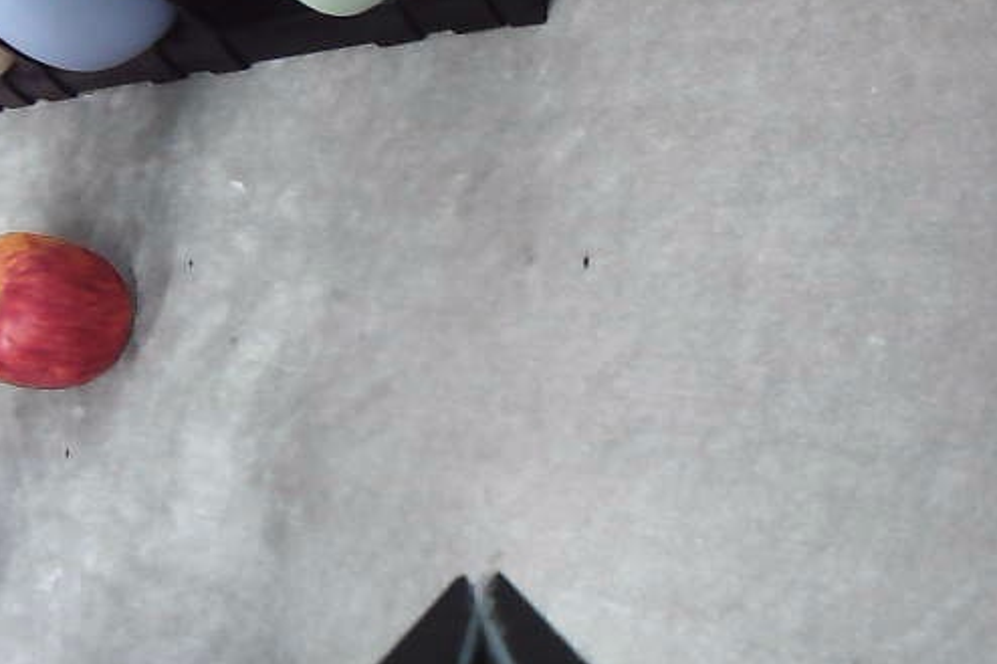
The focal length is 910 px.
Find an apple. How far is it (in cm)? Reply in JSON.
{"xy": [45, 303], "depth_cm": 41.5}
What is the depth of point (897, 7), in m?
0.291
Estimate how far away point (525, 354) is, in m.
0.342
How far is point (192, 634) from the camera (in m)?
0.408
